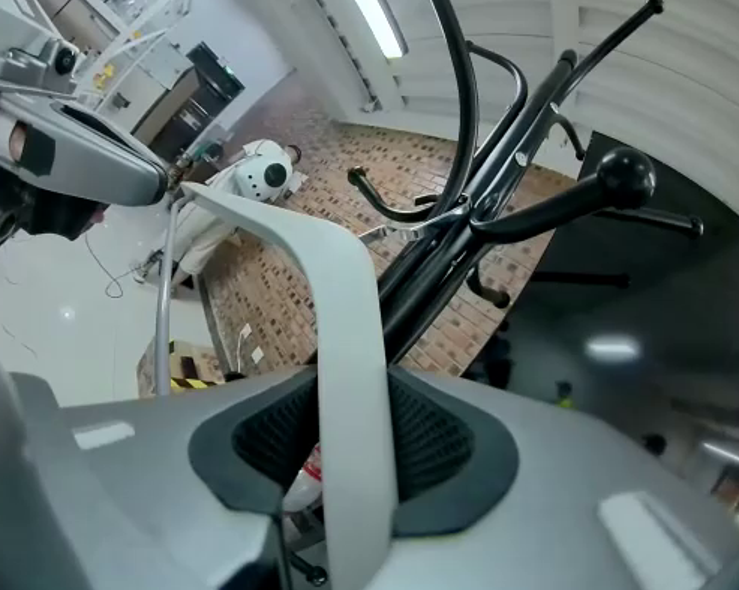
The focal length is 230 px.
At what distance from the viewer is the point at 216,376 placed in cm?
111.1

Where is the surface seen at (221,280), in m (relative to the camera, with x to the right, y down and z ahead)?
(-1.416, -0.100, 1.924)

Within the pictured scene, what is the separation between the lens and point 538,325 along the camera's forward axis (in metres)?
0.20

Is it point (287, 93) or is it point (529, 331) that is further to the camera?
point (287, 93)

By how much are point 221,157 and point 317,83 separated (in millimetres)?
2787

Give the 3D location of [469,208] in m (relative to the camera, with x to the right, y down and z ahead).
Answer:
(0.069, -0.057, 0.140)

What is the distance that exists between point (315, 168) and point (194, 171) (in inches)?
95.27

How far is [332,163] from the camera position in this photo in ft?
5.82

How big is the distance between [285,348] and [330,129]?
2231mm

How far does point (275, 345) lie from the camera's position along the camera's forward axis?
1.40m

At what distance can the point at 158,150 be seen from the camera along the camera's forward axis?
3.05 metres

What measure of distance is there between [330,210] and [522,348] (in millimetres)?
1592

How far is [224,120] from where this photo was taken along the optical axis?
3.24 meters

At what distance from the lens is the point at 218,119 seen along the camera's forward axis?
10.489 ft

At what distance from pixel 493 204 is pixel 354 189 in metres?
1.58

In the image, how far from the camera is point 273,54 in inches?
101.43

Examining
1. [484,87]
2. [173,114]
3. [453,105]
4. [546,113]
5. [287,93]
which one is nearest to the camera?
[546,113]

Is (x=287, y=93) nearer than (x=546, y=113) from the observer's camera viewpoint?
No

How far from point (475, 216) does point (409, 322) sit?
0.274ft

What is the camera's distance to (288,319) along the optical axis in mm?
1418

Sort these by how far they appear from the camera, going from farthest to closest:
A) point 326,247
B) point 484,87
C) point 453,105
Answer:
point 453,105, point 484,87, point 326,247

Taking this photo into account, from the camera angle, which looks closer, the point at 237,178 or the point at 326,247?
the point at 326,247

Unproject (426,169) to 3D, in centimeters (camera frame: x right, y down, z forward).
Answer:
(38.6, -81.1, 132.2)
